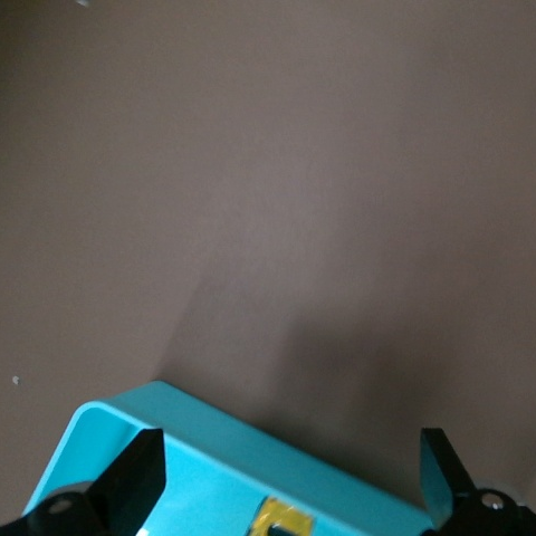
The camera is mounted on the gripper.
In the left-right direction, the teal bin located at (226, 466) is displaced from the claw by 48mm to the left.
The TCP, moving up or down in the tool frame to center on the teal bin, needs to go 65mm down.
The teal bin is at a depth of 264mm.
